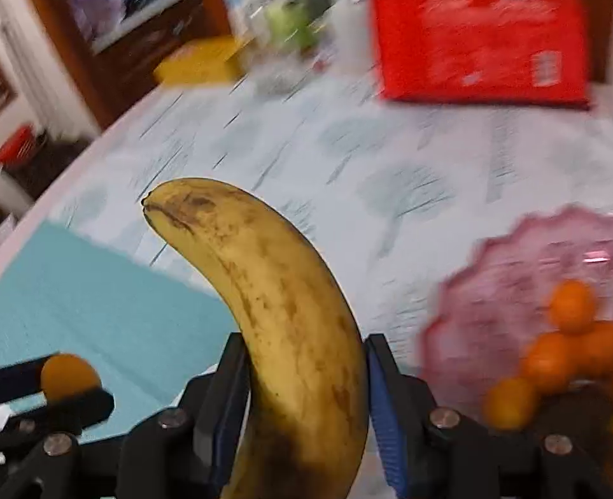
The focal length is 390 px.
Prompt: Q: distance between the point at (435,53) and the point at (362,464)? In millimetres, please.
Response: 430 millimetres.

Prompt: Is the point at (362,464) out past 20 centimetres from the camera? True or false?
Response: True.

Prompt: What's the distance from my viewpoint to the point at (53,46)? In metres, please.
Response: 1.013 metres.

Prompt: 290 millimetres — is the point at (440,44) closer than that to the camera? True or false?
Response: False.

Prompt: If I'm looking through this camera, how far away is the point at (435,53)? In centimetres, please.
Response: 40.3 centimetres.

